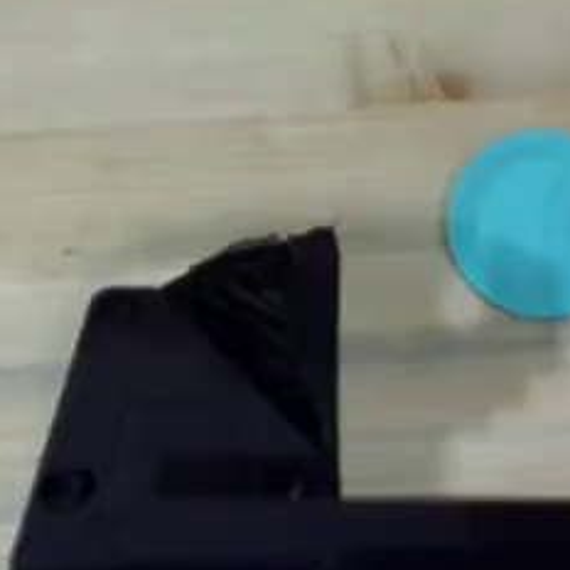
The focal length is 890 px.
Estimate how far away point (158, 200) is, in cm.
54.3
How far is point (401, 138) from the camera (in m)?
0.55
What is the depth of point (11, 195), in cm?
53.9
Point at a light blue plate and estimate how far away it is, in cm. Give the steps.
Location: (539, 210)
Opposite edges: (540, 131), (540, 318)
Size in the image = 318 - 131 = 187 px
Actual size ≈ 11.4 cm
Depth = focal length × actual size / size in the image = 890 × 11.4 / 187 = 54.3 cm
